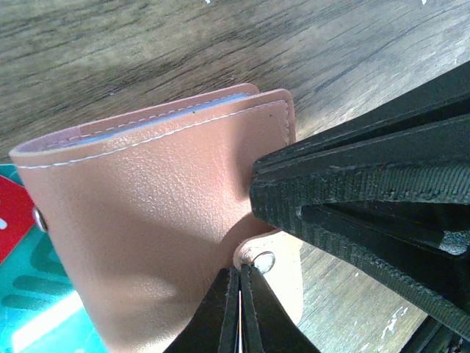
[INFO] the red card in-plane fingertip correction: Left: 5.7 centimetres and up: 3.1 centimetres.
